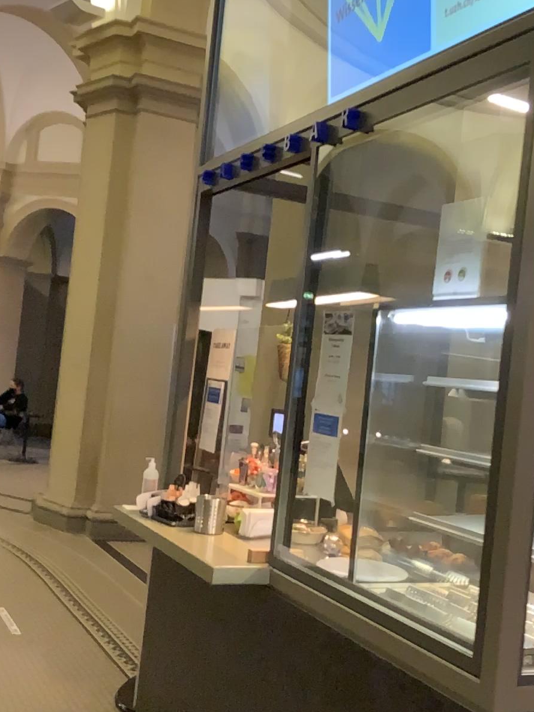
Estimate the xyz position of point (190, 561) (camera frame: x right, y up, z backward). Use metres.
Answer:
(-0.27, -0.72, -3.40)

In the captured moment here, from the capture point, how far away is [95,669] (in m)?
4.96

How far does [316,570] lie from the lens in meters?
3.18

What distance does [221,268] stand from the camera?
4.32 m

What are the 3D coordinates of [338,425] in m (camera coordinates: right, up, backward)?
(0.23, -0.22, -3.01)

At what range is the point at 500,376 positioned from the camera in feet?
7.04

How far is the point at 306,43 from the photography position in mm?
4328

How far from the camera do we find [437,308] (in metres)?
2.64

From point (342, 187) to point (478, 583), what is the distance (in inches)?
74.7

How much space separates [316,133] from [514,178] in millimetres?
1064

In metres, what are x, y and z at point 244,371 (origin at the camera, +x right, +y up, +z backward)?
(-0.10, -0.07, -4.24)

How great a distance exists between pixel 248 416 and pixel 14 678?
1814 millimetres

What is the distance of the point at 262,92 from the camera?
14.4 ft

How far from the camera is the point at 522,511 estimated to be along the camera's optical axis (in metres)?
2.12

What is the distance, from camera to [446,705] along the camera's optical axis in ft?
7.16
